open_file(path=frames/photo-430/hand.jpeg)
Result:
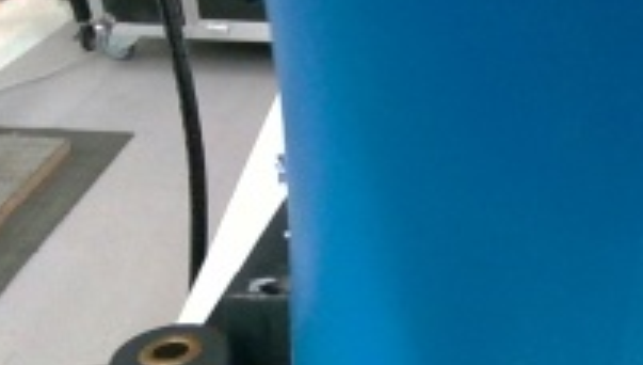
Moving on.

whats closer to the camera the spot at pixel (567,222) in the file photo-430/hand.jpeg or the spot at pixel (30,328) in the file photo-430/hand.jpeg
the spot at pixel (567,222) in the file photo-430/hand.jpeg

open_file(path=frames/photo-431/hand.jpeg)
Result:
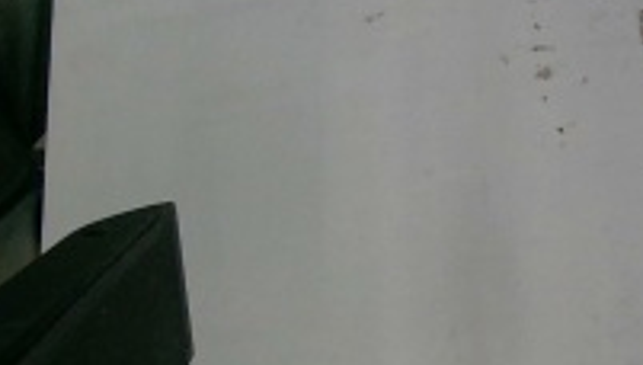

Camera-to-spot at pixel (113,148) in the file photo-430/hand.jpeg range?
68 inches

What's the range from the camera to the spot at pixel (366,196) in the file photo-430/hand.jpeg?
2 inches

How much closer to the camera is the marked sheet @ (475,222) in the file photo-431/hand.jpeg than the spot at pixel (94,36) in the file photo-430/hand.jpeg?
74 inches

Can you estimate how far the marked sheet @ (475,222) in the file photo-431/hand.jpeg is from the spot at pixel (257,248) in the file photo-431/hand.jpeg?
3 inches

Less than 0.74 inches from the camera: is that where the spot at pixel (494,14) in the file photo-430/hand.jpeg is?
no

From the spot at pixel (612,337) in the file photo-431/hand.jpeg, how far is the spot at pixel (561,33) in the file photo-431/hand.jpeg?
4 inches

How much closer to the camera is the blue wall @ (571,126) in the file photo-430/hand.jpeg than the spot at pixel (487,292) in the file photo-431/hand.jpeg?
7 inches

